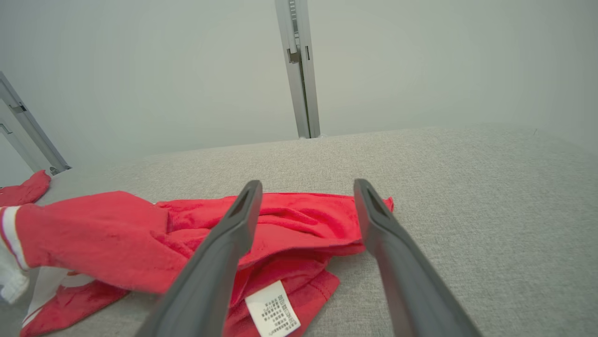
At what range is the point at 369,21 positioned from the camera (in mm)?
568

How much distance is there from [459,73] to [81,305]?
0.83 meters

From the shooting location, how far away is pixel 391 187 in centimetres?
27.4

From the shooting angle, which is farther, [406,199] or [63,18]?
[63,18]

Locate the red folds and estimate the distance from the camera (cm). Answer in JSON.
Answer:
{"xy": [117, 234], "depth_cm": 17.5}

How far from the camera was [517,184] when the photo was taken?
0.829 feet

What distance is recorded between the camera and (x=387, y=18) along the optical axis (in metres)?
0.56

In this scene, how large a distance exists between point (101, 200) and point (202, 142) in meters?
0.60

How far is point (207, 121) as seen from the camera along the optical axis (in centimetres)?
75.8

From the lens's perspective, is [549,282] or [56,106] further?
[56,106]

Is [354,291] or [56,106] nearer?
[354,291]

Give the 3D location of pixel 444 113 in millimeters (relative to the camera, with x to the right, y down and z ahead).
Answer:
(421, -159, 667)

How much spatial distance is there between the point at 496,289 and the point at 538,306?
2.6 centimetres

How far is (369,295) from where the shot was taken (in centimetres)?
17.8

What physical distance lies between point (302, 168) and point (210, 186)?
5.33 inches

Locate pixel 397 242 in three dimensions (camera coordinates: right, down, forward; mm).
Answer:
(32, 24, 75)

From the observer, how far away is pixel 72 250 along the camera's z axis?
6.64 inches

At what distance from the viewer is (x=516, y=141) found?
0.34 metres
